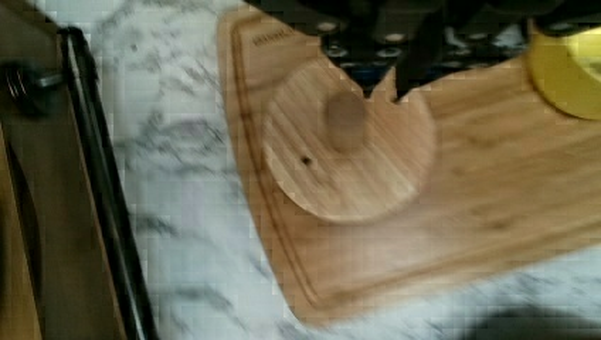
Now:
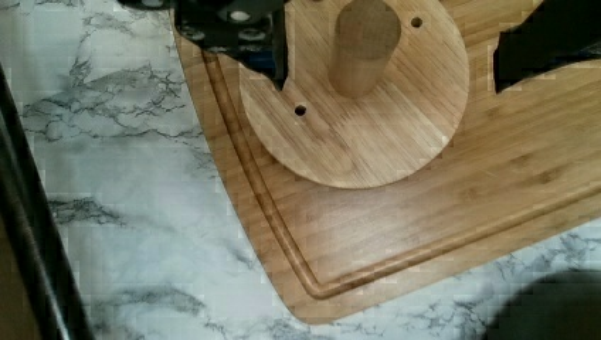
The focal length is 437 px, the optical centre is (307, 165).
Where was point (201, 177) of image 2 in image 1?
[234, 204]
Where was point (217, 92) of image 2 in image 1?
[250, 142]
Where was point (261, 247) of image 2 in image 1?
[275, 262]
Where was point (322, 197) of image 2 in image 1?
[320, 225]
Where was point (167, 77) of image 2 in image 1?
[217, 128]
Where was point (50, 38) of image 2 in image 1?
[137, 96]
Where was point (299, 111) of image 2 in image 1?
[305, 160]
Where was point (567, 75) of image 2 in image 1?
[520, 144]
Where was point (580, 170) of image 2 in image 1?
[527, 220]
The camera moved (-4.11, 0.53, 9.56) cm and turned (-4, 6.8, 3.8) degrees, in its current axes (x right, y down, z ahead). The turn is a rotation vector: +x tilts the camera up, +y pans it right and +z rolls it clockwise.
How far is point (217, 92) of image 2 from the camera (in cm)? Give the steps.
Match in image 1: (250, 142)
Lens distortion: small
With the camera's turn undone = (250, 142) rotated by (4, -6.8, -3.8) degrees = (193, 116)
Parallax in x = 193 - 217 = -24 px
Pixels from centre = 193 - 307 = -114 px
Depth = (focal length * move right - pixels from centre * move ahead) / parallax = (437 * (-4.11) - (-114) * 9.56) / (-24) = (-1796.07 - (-1089.84)) / (-24) = -706.23 / (-24) = 29.4 cm
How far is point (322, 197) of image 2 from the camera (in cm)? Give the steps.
Match in image 1: (320, 225)
Lens distortion: small
With the camera's turn undone = (320, 225) rotated by (4, -6.8, -3.8) degrees = (271, 195)
Parallax in x = 271 - 322 = -51 px
Pixels from centre = 271 - 307 = -36 px
Depth = (focal length * move right - pixels from centre * move ahead) / parallax = (437 * (-4.11) - (-36) * 9.56) / (-51) = (-1796.07 - (-344.16)) / (-51) = -1451.91 / (-51) = 28.5 cm
